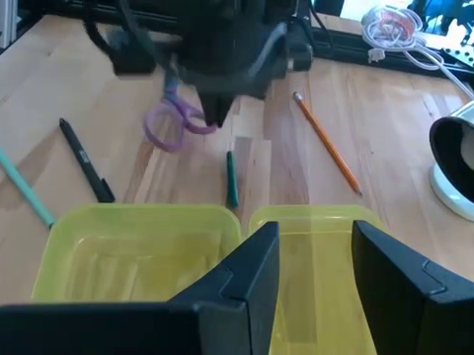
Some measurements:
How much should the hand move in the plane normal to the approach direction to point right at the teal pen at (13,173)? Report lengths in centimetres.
The in-plane displacement from the gripper axis to the teal pen at (13,173) amounts to 26.9 cm to the left and 4.5 cm down.
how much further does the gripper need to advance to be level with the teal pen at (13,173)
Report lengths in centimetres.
The teal pen at (13,173): 18.6 cm.
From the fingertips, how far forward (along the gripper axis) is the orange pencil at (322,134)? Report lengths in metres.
That'd be 0.313 m.
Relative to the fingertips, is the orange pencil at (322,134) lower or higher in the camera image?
In the camera image, the orange pencil at (322,134) appears higher than the fingertips.
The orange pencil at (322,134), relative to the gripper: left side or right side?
It's right for the orange pencil at (322,134).
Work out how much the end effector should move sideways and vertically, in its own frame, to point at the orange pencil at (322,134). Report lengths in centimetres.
You'd move 3.6 cm to the right and 3.7 cm down.
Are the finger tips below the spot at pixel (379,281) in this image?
No.
